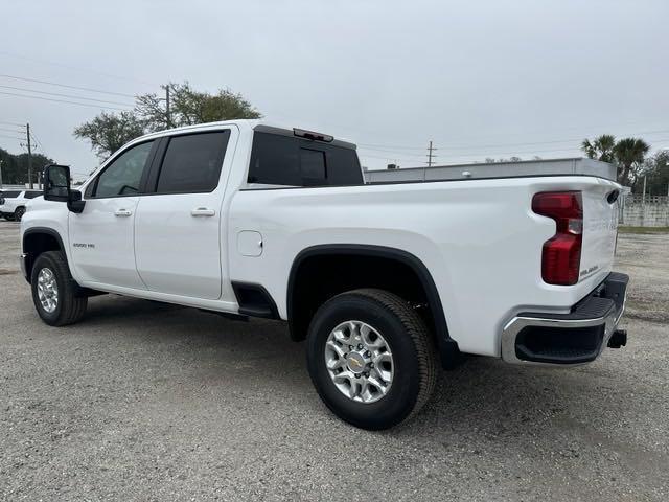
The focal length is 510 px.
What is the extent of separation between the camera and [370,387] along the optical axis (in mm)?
3061

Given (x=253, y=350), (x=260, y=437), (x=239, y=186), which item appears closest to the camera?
(x=260, y=437)

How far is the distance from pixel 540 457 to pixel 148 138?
392 cm

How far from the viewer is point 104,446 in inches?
115

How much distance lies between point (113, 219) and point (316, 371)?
8.22 ft

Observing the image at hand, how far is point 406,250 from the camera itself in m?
2.81

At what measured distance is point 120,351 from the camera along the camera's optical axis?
462 centimetres

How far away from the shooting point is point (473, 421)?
3.29 meters

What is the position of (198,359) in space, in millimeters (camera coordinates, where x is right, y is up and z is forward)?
(-1182, -937, 4438)

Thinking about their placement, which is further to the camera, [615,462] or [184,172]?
[184,172]

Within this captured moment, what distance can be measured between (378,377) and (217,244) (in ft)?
5.02

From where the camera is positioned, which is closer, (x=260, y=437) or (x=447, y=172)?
(x=260, y=437)

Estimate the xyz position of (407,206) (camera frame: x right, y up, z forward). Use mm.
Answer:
(399, 244, 2812)

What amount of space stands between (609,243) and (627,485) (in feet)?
4.91

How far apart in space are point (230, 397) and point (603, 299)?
8.12ft

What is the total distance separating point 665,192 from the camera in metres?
68.8

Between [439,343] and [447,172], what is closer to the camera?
[439,343]

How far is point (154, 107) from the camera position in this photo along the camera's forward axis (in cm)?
4203

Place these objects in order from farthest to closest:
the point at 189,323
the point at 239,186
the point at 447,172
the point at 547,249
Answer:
1. the point at 447,172
2. the point at 189,323
3. the point at 239,186
4. the point at 547,249

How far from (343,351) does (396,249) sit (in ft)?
2.45

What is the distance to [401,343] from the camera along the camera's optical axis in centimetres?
284

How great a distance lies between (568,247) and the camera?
2.41 metres

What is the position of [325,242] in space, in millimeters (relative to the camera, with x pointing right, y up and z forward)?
(-54, 54, 3119)
